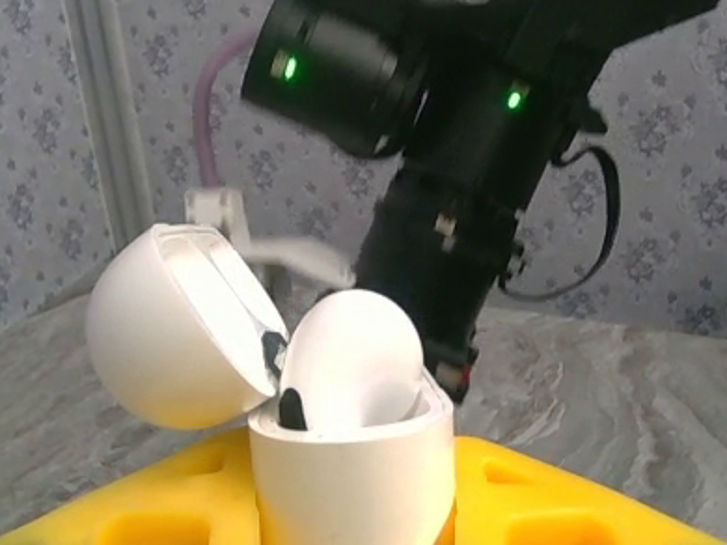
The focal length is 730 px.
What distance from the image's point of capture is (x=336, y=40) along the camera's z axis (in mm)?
253

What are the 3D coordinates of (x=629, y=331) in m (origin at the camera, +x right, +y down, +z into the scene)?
(0.240, 0.052, 0.678)

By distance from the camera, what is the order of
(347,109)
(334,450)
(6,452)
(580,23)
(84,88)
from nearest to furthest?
(334,450) → (580,23) → (347,109) → (6,452) → (84,88)

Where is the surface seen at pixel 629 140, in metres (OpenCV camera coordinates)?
(0.250, -0.124, 0.689)

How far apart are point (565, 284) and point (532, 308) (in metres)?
0.05

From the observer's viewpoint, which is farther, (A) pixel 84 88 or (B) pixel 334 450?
(A) pixel 84 88

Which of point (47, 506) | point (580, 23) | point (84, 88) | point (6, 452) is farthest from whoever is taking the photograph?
point (84, 88)

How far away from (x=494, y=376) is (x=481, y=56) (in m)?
0.42

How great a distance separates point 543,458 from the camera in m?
0.54

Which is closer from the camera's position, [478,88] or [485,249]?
[478,88]

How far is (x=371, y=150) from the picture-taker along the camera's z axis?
0.27 m

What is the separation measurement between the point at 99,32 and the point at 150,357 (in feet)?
2.72

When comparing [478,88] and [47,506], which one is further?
[47,506]

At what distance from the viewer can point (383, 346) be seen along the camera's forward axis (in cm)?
7.7

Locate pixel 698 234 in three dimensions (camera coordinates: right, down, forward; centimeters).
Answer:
(31.8, -3.7, 70.5)

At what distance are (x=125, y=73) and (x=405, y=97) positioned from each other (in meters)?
0.67

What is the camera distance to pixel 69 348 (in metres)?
0.69

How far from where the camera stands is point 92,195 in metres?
0.87

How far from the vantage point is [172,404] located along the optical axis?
79mm

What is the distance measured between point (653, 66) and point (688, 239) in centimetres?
17.1

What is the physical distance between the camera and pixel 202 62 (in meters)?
0.80

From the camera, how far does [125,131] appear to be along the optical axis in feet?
2.84

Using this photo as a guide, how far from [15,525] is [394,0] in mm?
439
